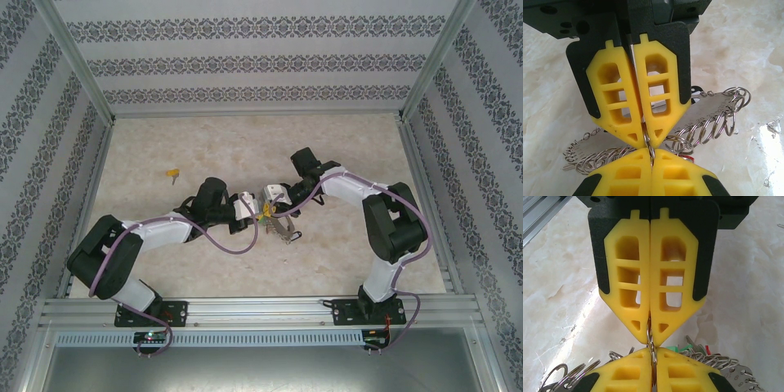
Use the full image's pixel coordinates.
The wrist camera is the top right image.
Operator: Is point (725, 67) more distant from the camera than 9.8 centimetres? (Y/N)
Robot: Y
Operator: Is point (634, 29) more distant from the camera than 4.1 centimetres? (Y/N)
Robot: Y
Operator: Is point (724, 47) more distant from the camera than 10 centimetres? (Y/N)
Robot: Y
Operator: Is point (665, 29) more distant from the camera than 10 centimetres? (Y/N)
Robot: N
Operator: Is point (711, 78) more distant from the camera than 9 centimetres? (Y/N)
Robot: Y
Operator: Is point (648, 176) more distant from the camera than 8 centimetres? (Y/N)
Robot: N
